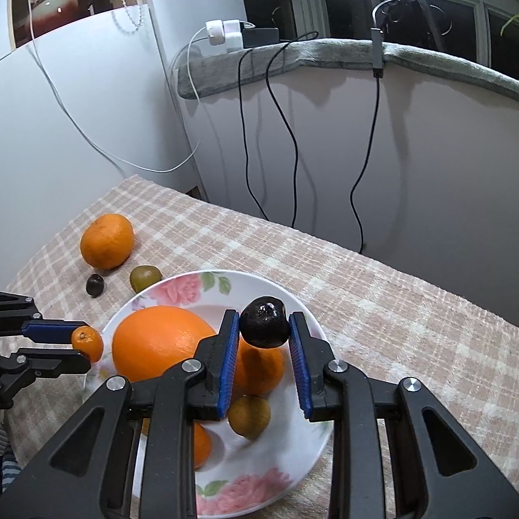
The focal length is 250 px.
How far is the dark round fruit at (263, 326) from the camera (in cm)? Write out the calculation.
Actual size ≈ 2.4 cm
Edges: (257, 298), (269, 348)
Apparent size = √((269 - 257)² + (348 - 298)²) = 51 px
Distance from the camera = focal length × actual size / apparent size = 250 × 2.4 / 51 = 11.8 cm
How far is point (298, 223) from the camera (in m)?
0.513
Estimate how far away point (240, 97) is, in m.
0.374
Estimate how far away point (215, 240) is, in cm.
27.2
